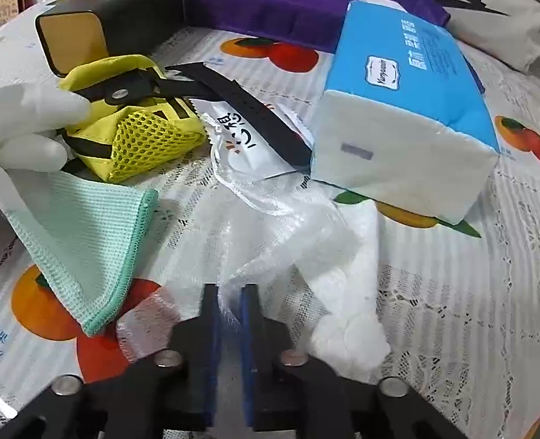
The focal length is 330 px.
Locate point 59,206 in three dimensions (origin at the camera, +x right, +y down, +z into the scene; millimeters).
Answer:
(-94, -5, 124)

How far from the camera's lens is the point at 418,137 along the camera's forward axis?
0.417 feet

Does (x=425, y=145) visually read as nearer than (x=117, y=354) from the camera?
No

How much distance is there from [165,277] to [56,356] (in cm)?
5.9

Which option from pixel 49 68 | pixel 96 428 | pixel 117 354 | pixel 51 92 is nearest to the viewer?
pixel 96 428

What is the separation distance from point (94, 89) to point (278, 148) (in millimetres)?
124

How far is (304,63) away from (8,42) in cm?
38.4

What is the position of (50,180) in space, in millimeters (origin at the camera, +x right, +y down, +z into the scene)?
(-104, -19, 130)

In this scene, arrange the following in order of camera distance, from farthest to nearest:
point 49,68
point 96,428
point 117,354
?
1. point 49,68
2. point 117,354
3. point 96,428

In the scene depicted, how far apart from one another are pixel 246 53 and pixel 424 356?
248 mm

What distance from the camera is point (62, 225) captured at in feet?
0.392

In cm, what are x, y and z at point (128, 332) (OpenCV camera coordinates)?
(-5.4, 4.4, 11.2)

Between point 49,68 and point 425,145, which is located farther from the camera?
point 49,68

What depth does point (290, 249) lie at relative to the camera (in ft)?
0.442

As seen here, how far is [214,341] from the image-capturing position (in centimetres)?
8.7

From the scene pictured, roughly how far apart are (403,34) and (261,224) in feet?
0.470

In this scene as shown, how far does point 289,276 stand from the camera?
13.1cm

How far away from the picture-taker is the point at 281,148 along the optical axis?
17.1cm

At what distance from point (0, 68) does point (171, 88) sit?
251mm

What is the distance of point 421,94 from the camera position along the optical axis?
126mm

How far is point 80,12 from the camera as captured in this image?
0.165 metres

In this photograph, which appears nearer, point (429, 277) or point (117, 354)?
point (117, 354)

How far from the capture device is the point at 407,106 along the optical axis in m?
0.121
